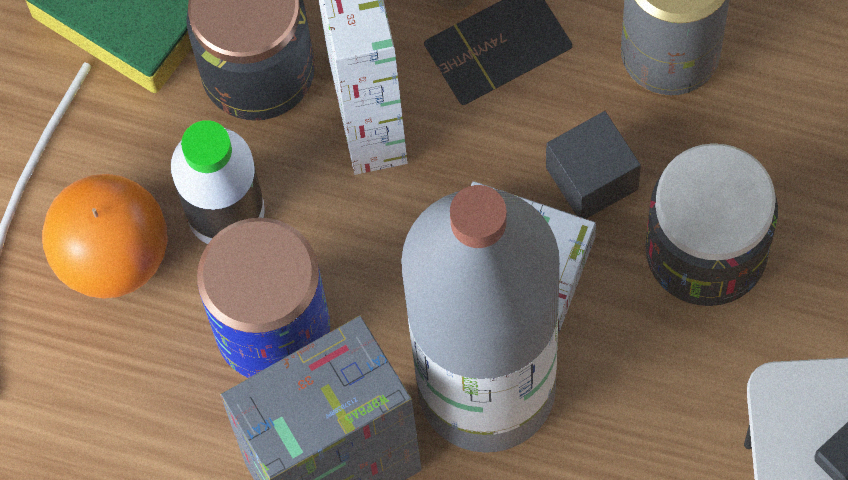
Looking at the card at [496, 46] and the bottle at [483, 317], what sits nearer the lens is the bottle.
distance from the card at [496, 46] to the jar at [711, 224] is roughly 23 cm
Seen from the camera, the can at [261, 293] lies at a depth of 164 cm.
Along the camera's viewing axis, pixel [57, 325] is 175 cm out.
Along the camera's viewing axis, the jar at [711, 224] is 166 cm out.
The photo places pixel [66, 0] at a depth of 179 cm.
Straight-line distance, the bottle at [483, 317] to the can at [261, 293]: 20 cm.
